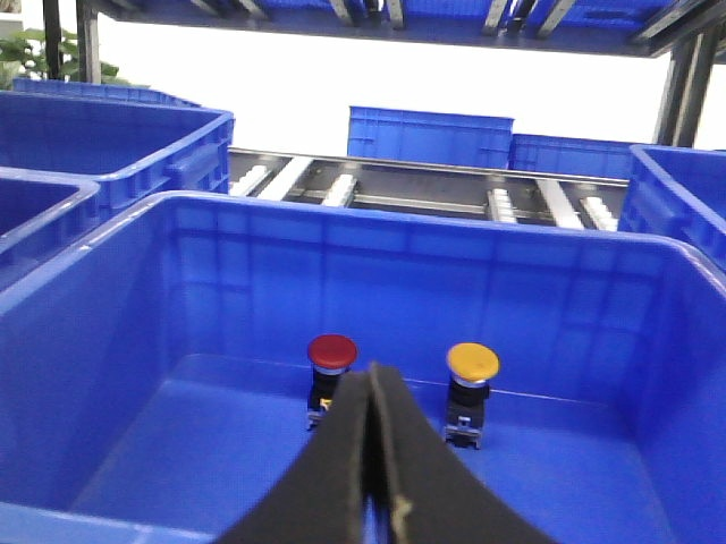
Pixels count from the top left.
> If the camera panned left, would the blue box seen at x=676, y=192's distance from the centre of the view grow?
Yes
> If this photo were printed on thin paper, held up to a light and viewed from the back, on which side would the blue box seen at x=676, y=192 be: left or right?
Left
